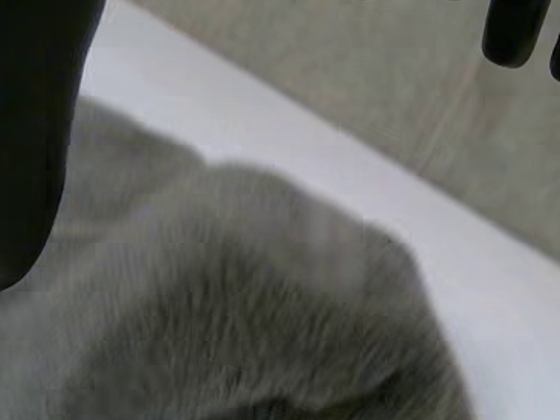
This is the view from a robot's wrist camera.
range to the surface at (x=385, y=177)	55.8 centimetres
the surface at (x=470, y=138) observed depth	54.4 centimetres
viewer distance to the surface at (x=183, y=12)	74.3 centimetres
